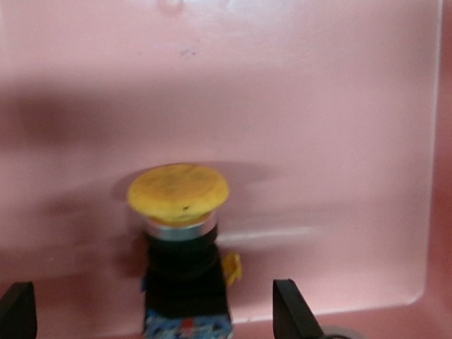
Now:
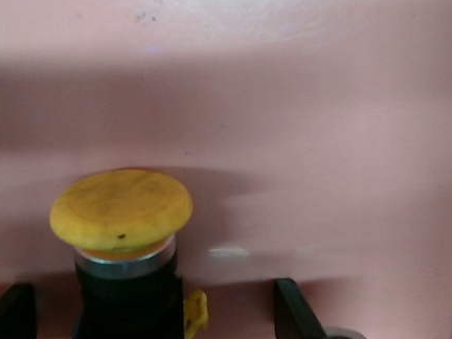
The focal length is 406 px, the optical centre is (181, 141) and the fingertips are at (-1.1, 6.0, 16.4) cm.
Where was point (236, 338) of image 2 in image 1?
[260, 292]
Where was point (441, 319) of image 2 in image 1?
[415, 273]
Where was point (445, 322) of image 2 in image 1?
[418, 275]
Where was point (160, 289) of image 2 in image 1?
[207, 248]
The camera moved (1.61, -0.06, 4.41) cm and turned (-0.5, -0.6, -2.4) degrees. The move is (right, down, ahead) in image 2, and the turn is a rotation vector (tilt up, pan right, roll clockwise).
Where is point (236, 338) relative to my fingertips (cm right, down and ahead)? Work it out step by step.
Match in image 1: (260, 292)
Lens distortion: small
Corrected for the turn = (260, 292) rotated by (0.5, 0.6, 2.4) degrees = (258, 292)
Shift in y = 292 - 338 = -46 px
Pixels from centre = 292 - 141 = 151 px
Depth = (focal length * move down - pixels from centre * move ahead) / shift = (406 * (-0.06) - 151 * 4.41) / (-46) = (-24.36 - 665.91) / (-46) = -690.27 / (-46) = 15.0 cm
Right of the camera = (x - centre x) * depth / focal length = (236 - 181) * 15.0 / 406 = 2.0 cm
Down from the camera = (y - centre y) * depth / focal length = (338 - 141) * 15.0 / 406 = 7.3 cm
From the fingertips = (right, down, depth) - fingertips = (2.0, 7.3, 15.0) - (-1.1, 6.0, 16.4) = (3.1, 1.3, -1.4) cm
If I closed now, would that point be between the fingertips? maybe
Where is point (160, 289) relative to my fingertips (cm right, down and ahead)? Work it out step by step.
Match in image 1: (207, 248)
Lens distortion: small
Corrected for the turn = (207, 248) rotated by (0.5, 0.6, 2.4) degrees = (207, 245)
Shift in x = 207 - 160 = 47 px
Pixels from centre = 207 - 181 = 26 px
Depth = (focal length * move right - pixels from centre * move ahead) / shift = (406 * 1.61 - 26 * 4.41) / 47 = (653.66 - 114.66) / 47 = 539 / 47 = 11.5 cm
Right of the camera = (x - centre x) * depth / focal length = (160 - 181) * 11.5 / 406 = -0.6 cm
Down from the camera = (y - centre y) * depth / focal length = (289 - 141) * 11.5 / 406 = 4.2 cm
From the fingertips = (right, down, depth) - fingertips = (-0.6, 4.2, 11.5) - (-1.1, 6.0, 16.4) = (0.5, -1.8, -4.9) cm
If I closed now, would that point be between the fingertips? no
